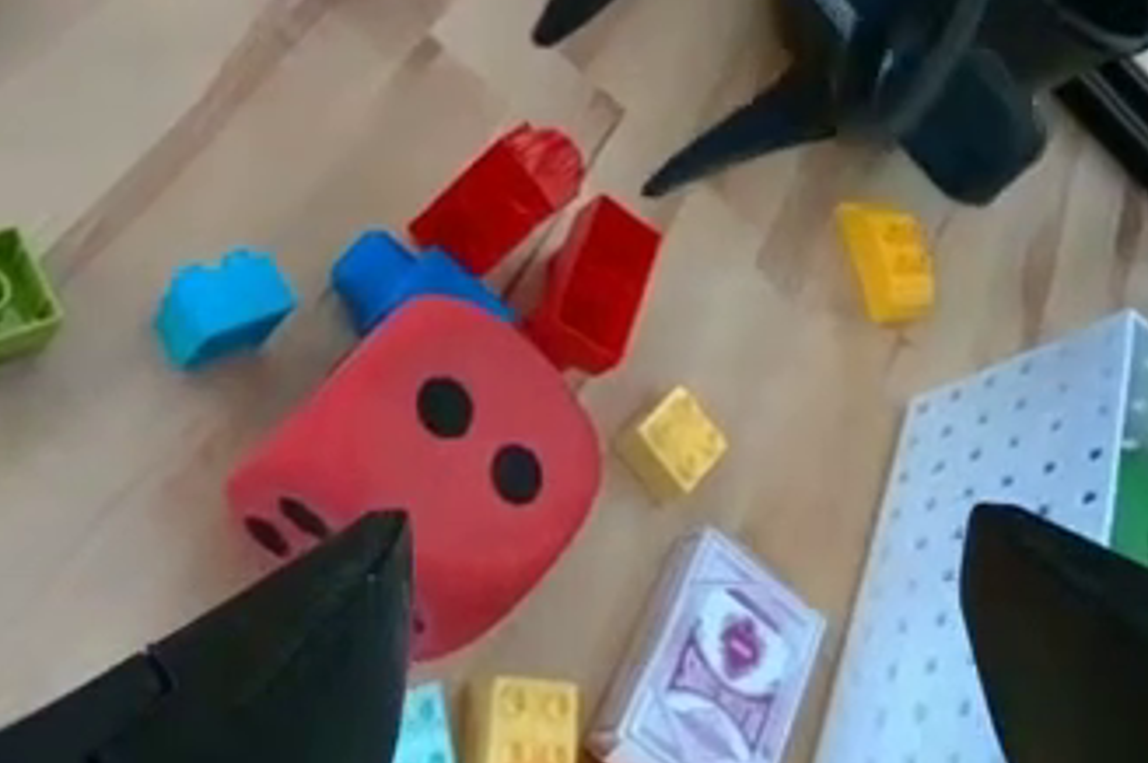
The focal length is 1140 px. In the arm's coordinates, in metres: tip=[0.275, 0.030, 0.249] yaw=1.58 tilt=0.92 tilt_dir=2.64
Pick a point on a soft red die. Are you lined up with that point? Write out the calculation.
Soft red die: at (418, 456)
Going straight down, the gripper lands at: (125, 745)
Gap right in the picture ~ 0.049 m
Gap up in the picture ~ 0.071 m
Picture right, in the arm's axes = (cos(yaw), sin(yaw)) = (cos(1.58), sin(1.58)) = (-0.009, 1.000)
Picture up, in the arm's axes = (-sin(yaw), cos(yaw)) = (-1.000, -0.009)
Move = gap right * picture right + gap up * picture up = 0.049 * (-0.009, 1.000) + 0.071 * (-1.000, -0.009) = (-0.071, 0.048) m
Goal = tip + move = (0.275, 0.030) + (-0.071, 0.048) = (0.204, 0.078) m
Distance to move = sqrt((-0.071)**2 + 0.048**2) = 0.086 m
Lined up (within 0.02 m)? 0.086 >= 0.02, so no
